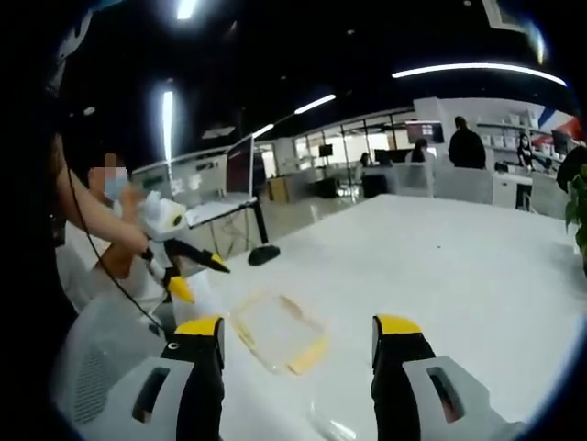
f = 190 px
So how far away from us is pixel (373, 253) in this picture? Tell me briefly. Relative to the camera, pixel (373, 253) sits at a depth of 48.2 centimeters.
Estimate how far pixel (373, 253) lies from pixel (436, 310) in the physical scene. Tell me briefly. The distance separating pixel (436, 310) and pixel (373, 253) is roughly 25.1 centimeters.
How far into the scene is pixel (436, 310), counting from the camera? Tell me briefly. The estimated depth of pixel (436, 310) from the camera is 24.3 centimeters.
